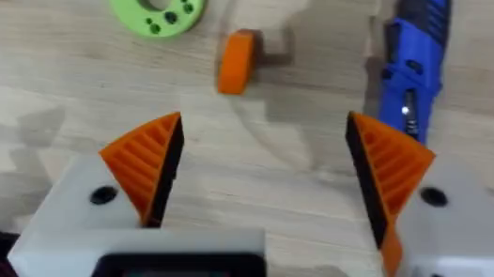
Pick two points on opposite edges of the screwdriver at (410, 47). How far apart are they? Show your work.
Real size ≈ 4.9 cm
Endpoints: (385, 44), (444, 53)
Size in the image = √((444 − 385)² + (53 − 44)²) = 60 px
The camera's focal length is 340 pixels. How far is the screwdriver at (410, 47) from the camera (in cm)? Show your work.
Distance from the camera = focal length × real size / size in the image = 340 × 4.9 / 60 = 27.8 cm
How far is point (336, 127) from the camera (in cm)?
36.0
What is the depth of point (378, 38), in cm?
33.0
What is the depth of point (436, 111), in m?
0.347
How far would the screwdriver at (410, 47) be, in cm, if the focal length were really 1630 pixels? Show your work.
Distance from the camera = focal length × real size / size in the image = 1630 × 4.9 / 60 = 133.1 cm
